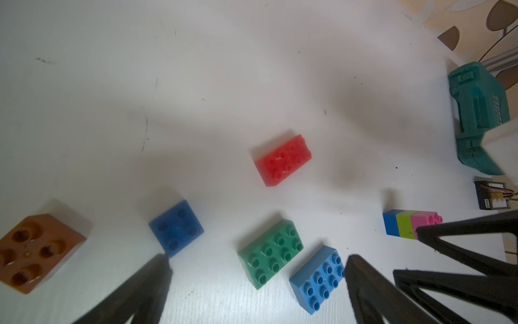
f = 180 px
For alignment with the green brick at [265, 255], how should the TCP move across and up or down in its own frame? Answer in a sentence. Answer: The in-plane displacement from the gripper axis to the green brick at [265, 255] amounts to 0.7 cm right and 6.7 cm down.
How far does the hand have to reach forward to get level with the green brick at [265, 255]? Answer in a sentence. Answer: The axial distance from the jaws to the green brick at [265, 255] is 5.5 cm.
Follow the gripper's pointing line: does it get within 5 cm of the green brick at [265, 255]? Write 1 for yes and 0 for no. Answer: 0
